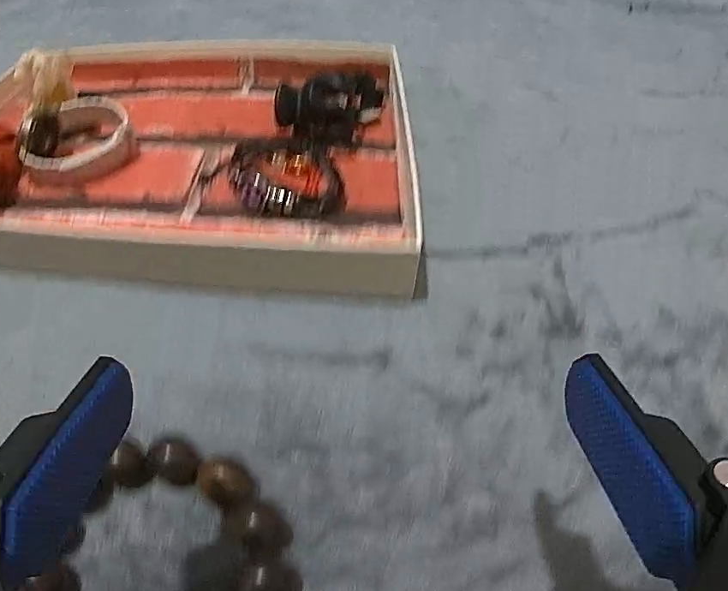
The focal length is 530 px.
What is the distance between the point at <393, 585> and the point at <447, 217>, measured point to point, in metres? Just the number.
0.203
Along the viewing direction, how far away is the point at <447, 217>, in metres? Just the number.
0.299
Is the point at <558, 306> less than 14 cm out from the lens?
Nope
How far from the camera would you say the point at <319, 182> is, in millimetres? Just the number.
294
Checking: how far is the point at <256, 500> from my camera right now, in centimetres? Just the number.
16.4
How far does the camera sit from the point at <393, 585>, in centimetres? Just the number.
16.1
